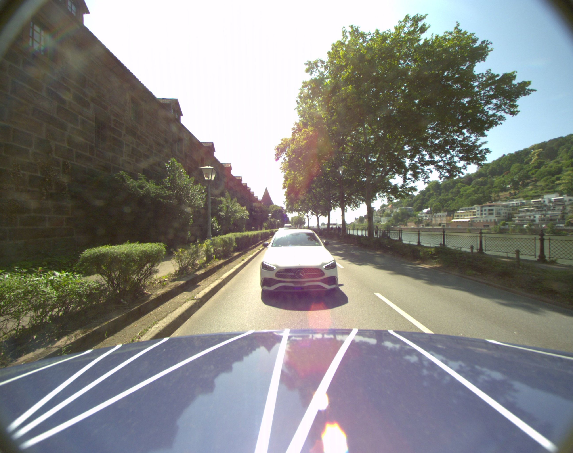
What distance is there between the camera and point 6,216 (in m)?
5.54

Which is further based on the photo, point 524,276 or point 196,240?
point 196,240

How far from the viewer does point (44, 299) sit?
88.6 inches

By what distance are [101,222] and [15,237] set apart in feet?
6.64

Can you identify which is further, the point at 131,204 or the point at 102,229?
the point at 131,204

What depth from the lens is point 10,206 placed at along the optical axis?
18.5ft

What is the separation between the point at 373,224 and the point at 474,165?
28.5ft

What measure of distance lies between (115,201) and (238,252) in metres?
5.35

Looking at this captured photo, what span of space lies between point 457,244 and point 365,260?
646cm

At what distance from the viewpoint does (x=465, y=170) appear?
1640 cm

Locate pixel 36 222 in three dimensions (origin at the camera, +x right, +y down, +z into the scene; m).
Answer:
(-7.76, -0.19, 6.22)

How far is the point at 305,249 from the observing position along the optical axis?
6.49 meters

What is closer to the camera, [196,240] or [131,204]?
[131,204]

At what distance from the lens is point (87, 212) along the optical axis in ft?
24.5

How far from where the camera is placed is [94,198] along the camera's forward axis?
768cm

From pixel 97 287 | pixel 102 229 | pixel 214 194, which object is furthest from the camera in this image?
pixel 214 194

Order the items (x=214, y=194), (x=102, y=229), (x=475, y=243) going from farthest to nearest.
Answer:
(x=214, y=194), (x=475, y=243), (x=102, y=229)

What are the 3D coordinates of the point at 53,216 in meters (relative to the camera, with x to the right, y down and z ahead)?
(-7.79, -0.39, 6.70)

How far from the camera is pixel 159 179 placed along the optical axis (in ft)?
36.0

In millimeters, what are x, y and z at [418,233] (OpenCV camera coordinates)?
(10105, 323, 15585)

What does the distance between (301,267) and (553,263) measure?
34.4ft

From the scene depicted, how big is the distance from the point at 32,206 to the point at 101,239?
2.55 meters

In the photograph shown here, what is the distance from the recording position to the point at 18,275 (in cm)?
492
